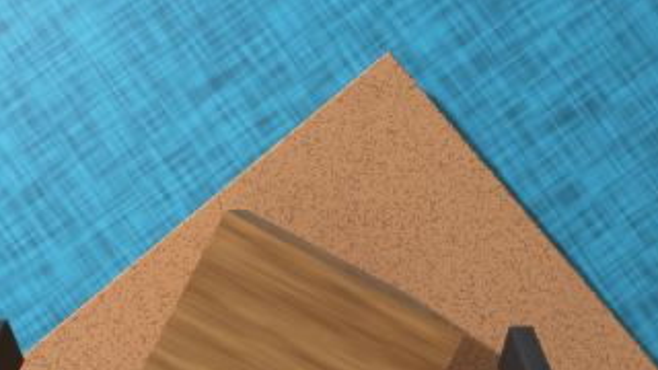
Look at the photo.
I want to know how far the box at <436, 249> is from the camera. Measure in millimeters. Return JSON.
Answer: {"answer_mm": 196}
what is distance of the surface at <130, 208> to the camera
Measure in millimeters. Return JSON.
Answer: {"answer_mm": 211}
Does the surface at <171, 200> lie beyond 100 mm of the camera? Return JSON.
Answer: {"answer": true}
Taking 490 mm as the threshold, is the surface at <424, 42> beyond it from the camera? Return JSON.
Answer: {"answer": false}
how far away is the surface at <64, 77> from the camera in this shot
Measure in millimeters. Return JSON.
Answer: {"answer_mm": 211}
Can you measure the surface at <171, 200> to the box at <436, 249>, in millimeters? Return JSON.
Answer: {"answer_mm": 98}
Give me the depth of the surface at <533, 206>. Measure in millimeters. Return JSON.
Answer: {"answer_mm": 222}
